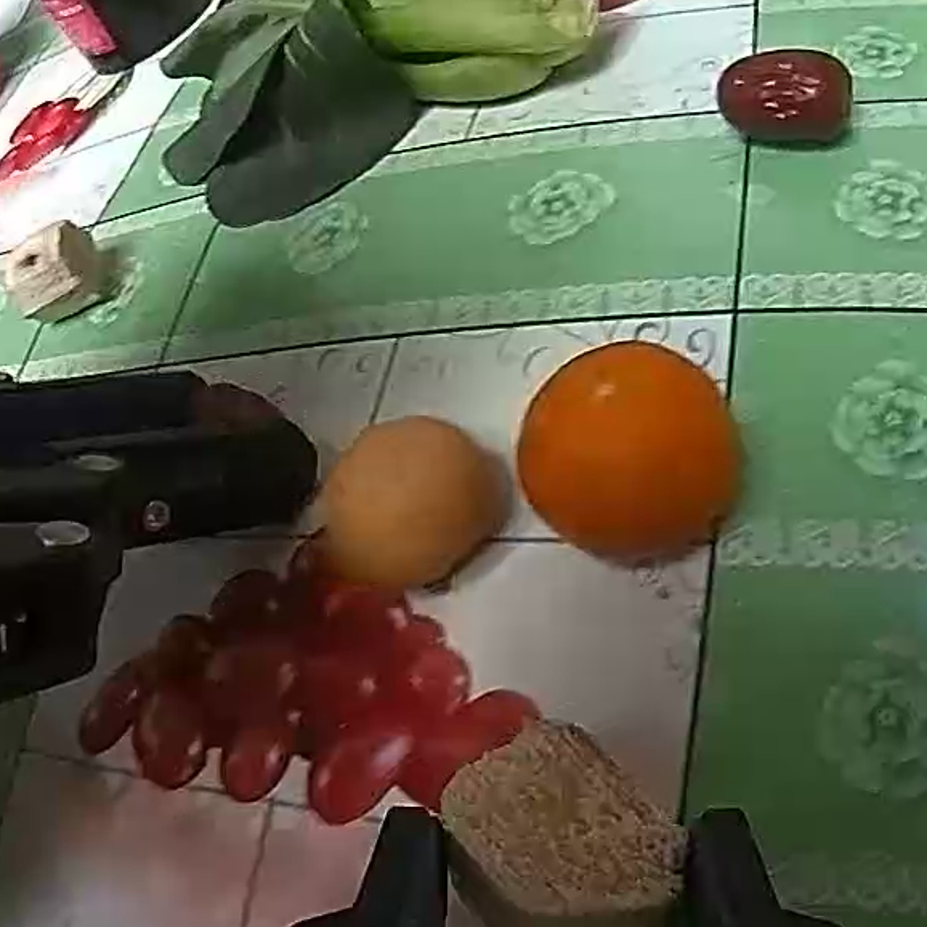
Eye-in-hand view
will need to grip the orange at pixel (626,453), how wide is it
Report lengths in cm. Looks like 3.2 cm.
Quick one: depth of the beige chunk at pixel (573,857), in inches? Roughly 4.5 in from the viewpoint.
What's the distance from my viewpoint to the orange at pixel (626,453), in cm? Maybe 13.5 cm.
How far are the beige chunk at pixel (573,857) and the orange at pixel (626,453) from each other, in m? The distance is about 0.055 m.
